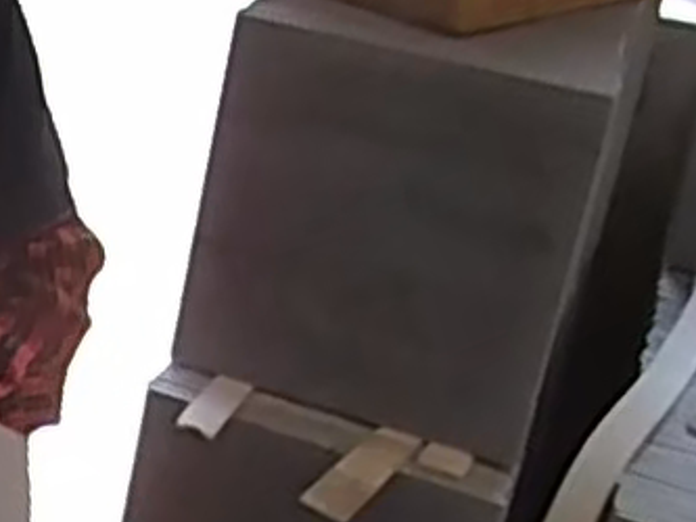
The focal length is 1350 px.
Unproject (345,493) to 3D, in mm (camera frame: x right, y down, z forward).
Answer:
(-3, 177, 1042)

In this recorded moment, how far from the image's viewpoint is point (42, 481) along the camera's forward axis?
173.5cm

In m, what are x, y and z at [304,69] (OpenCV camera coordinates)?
(-0.036, -0.156, 1.106)

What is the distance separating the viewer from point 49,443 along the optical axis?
1.712 meters

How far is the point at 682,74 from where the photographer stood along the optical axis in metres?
1.704

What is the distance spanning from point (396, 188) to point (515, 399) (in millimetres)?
203

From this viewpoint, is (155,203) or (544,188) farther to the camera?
(155,203)

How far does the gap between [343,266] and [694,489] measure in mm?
332

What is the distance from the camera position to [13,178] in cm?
95.0

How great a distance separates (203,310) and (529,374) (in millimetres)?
277

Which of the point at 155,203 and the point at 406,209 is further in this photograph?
the point at 155,203

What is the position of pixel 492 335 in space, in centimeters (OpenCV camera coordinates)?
(11.8, 6.2, 115.7)

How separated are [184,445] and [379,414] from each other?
17.3cm

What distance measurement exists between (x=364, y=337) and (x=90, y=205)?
2.240 ft

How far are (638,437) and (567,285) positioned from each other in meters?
0.160

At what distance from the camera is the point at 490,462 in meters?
1.127

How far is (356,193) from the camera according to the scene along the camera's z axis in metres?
1.146

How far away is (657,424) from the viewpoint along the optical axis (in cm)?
121.7

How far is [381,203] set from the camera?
1145mm

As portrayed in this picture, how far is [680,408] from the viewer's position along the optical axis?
1251 mm
